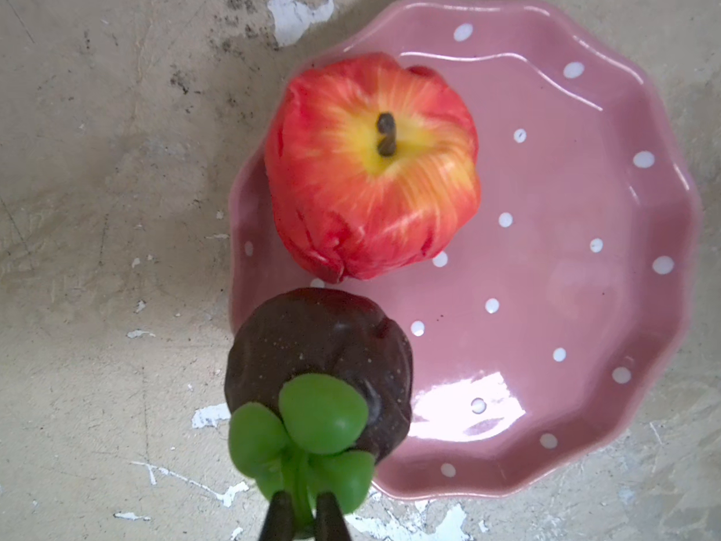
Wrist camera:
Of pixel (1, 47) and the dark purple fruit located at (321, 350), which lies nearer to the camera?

Closer: the dark purple fruit located at (321, 350)

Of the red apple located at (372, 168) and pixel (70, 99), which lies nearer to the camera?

Closer: the red apple located at (372, 168)

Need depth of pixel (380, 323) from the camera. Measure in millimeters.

Roughly 121 millimeters from the viewpoint.

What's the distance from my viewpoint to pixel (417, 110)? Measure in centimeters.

The camera is 11.5 centimeters from pixel (417, 110).

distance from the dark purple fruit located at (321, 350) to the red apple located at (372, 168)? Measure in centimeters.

About 4.9 centimeters, straight-line.

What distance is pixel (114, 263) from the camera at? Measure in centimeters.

17.2 centimeters.

